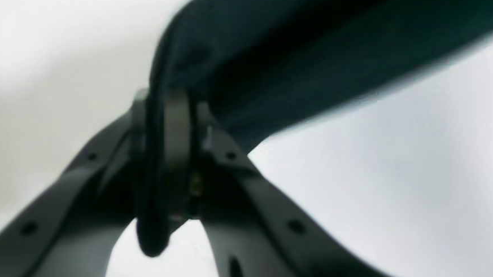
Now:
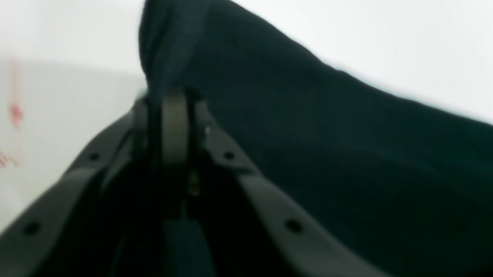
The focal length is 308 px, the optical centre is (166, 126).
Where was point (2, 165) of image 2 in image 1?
out of view
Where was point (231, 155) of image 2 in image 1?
on the gripper
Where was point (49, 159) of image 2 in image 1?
out of view
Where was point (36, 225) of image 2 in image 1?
on the gripper
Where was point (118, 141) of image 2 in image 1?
on the gripper
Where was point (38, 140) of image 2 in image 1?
out of view
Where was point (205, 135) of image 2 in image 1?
on the gripper
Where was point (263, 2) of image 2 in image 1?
out of view
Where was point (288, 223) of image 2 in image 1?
on the gripper
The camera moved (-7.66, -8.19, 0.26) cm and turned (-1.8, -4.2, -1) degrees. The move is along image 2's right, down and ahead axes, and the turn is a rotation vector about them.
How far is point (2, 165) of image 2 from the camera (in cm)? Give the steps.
In image 1: out of view, so can't triangulate
Depth by eye ≈ 25.3 cm
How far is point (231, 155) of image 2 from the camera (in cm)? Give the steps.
In image 1: it moves with the camera, so can't triangulate
Depth by eye ≈ 9.0 cm
